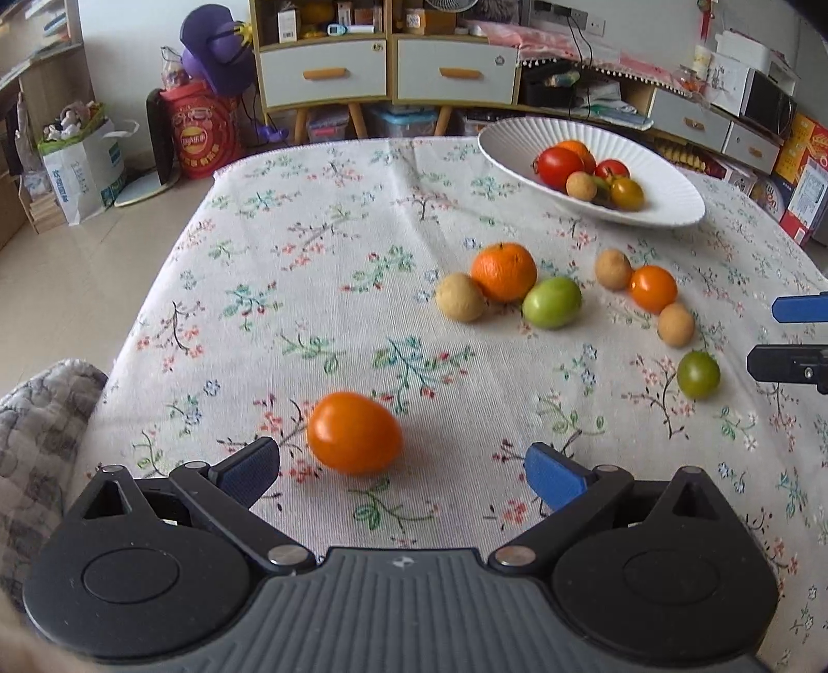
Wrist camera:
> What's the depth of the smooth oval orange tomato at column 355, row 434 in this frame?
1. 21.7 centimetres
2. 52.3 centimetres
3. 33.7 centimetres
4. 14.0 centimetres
4.
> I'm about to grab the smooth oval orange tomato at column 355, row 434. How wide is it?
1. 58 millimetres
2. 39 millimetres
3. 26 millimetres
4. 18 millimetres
2.
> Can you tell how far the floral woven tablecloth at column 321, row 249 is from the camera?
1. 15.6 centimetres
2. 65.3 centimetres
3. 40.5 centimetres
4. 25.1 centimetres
4.
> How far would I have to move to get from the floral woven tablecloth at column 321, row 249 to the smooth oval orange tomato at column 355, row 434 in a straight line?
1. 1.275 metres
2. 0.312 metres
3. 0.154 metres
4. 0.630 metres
3.
